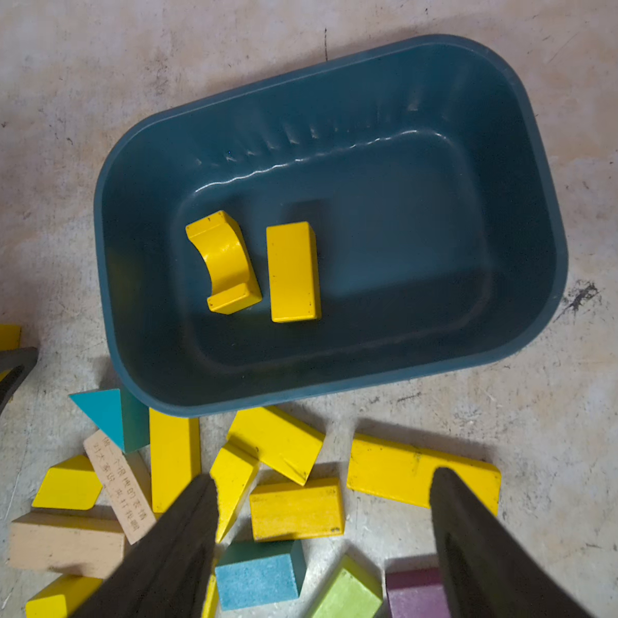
1. For the next grasp on the flat yellow brick, shift left or shift right? Answer in JSON.
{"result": "left"}
2. How far forward must the end effector still travel before its fingertips come level with the dark teal rectangular plastic bin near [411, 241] in centimetres? Roughly is fine. Answer in JSON.
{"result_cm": 17}
3. how far the yellow arch from gripper fingers
[centimetres] Roughly is fine. Answer in JSON.
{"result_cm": 17}
4. For the next grasp on the dark teal rectangular plastic bin, shift left or shift right? Answer in JSON.
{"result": "right"}
